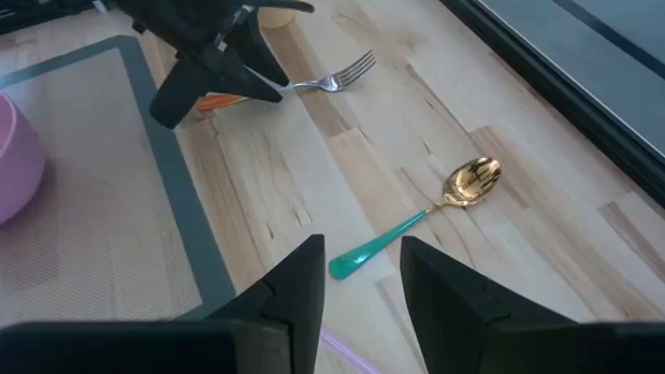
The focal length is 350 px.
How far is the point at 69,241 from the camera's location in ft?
1.001

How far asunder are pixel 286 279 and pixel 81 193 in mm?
346

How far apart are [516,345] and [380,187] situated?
0.858 ft

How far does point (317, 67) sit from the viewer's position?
39.7 cm

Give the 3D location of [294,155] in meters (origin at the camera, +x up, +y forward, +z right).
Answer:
(0.030, 0.335, -0.036)

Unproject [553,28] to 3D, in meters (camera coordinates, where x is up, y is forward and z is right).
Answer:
(0.180, 0.394, 0.252)

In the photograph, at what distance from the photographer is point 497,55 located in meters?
0.385

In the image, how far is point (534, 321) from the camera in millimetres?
57

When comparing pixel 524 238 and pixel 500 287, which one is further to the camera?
pixel 524 238

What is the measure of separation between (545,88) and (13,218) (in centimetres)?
52.8

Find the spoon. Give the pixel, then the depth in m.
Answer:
(472, 183), 0.298 m

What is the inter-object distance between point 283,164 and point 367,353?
17.9 cm

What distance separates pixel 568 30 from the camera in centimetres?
39.5

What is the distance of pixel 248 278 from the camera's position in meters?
0.277

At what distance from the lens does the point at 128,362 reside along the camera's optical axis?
35 mm

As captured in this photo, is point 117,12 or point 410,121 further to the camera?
point 117,12

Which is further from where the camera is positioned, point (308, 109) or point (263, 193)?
point (308, 109)

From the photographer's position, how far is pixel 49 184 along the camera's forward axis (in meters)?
0.338
